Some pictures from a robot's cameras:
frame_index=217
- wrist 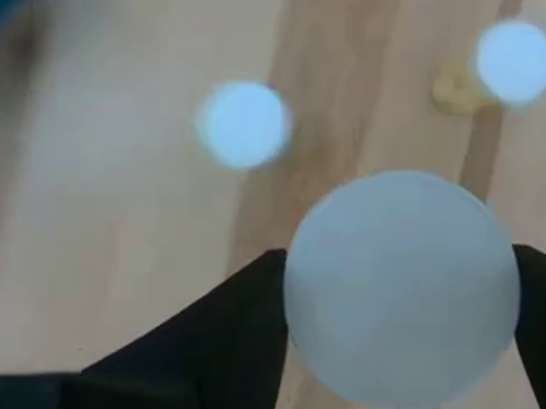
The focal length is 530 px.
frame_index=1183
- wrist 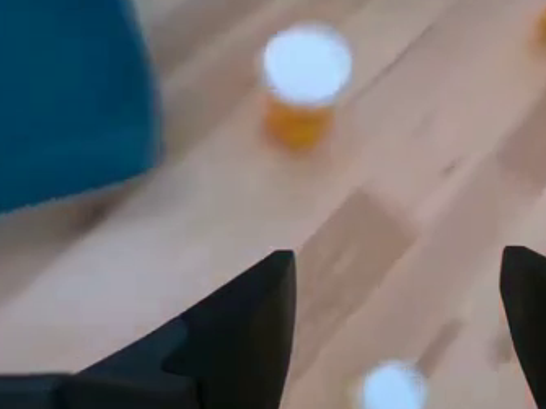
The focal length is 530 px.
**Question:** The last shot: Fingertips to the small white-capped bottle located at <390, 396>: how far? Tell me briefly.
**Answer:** About 137 millimetres.

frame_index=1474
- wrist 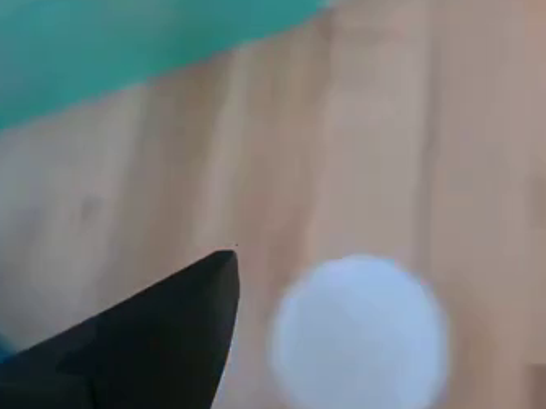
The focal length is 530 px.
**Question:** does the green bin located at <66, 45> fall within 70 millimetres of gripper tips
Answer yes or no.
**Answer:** no

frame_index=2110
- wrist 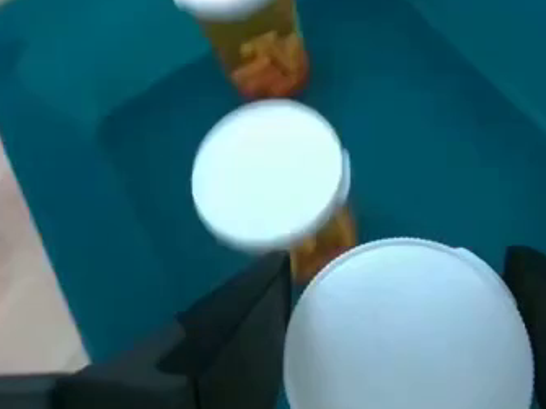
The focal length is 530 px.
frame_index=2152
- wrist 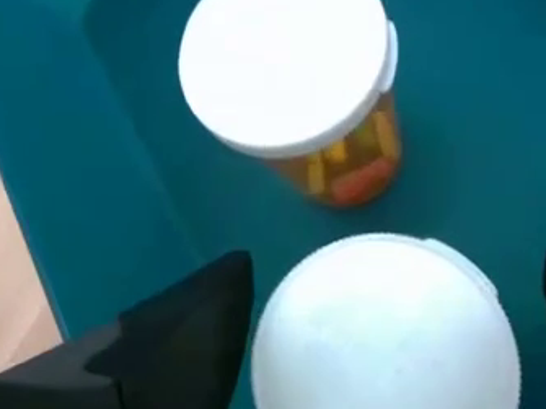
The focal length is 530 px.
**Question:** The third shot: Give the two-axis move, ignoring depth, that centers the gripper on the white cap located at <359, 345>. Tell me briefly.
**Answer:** 7 millimetres to the left and 31 millimetres down.

